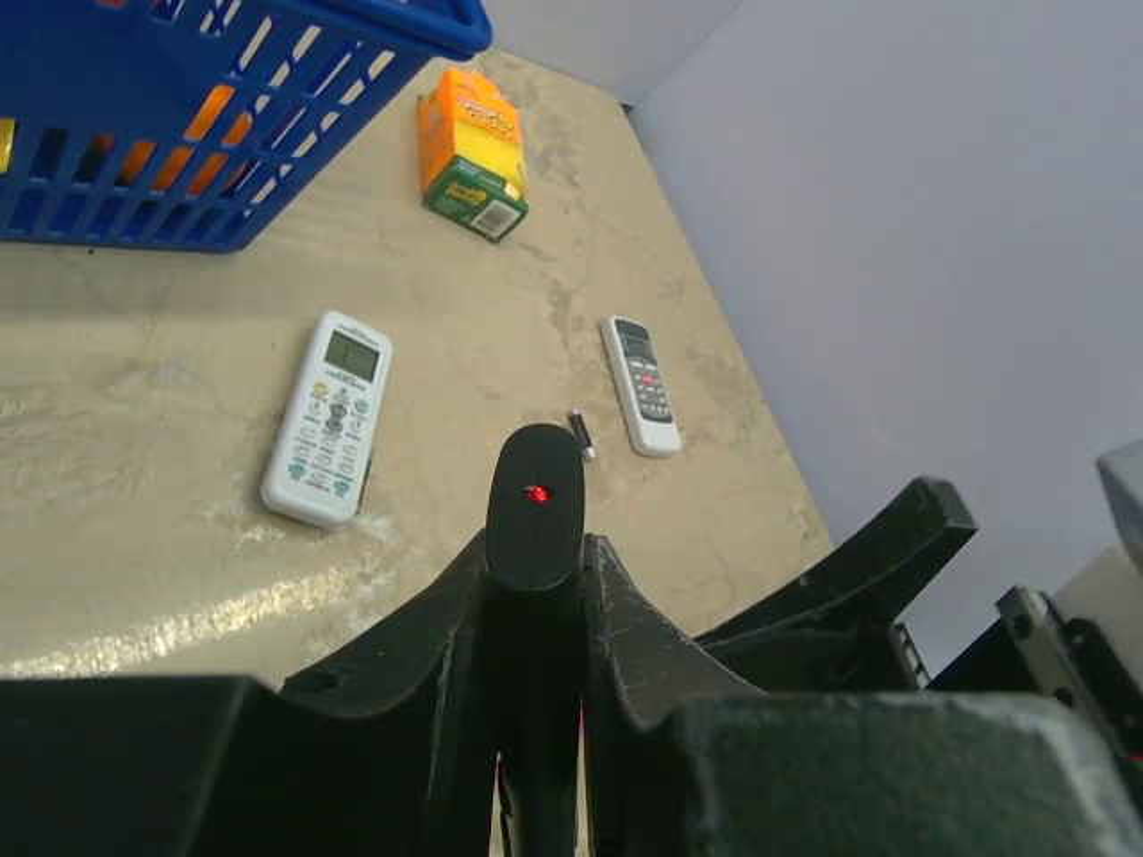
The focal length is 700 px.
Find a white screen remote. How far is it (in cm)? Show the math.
Position in the image: (318, 459)
Edges: (288, 407), (371, 433)
Apparent span = √((371 − 288)² + (433 − 407)²) = 87 px
Actual span ≈ 4.7 cm
Depth = focal length × actual span / apparent span = 700 × 4.7 / 87 = 37.8 cm
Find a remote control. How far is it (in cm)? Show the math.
Position in the image: (652, 429)
Edges: (620, 318), (660, 455)
Apparent span = √((660 − 620)² + (455 − 318)²) = 143 px
Actual span ≈ 13.3 cm
Depth = focal length × actual span / apparent span = 700 × 13.3 / 143 = 65.1 cm
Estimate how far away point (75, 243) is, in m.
0.344
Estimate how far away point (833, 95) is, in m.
0.762
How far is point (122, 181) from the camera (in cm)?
31.7
